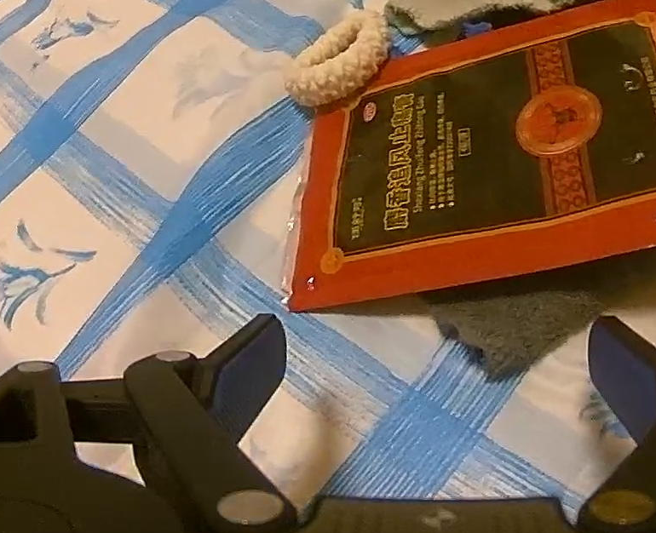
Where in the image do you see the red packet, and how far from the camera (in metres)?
(523,143), 0.208 metres

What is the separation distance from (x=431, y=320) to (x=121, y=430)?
13.9 centimetres

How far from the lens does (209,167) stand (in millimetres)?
267

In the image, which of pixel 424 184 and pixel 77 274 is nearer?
pixel 424 184

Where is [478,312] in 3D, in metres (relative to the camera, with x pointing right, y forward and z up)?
(0.048, 0.202, -0.015)

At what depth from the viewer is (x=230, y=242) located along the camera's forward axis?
0.249m

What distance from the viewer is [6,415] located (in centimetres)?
8.9

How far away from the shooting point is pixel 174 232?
0.255m

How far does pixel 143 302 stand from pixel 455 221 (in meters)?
0.123

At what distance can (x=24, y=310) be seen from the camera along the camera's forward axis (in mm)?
250

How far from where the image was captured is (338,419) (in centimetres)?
20.9

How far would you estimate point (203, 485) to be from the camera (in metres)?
0.072

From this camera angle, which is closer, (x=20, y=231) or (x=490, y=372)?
(x=490, y=372)

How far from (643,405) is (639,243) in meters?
0.079

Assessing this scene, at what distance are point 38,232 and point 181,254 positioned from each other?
0.251 feet

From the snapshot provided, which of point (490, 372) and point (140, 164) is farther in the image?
point (140, 164)

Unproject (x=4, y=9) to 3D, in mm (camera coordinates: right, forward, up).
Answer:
(-225, 364, 159)

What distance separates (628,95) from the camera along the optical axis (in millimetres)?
191
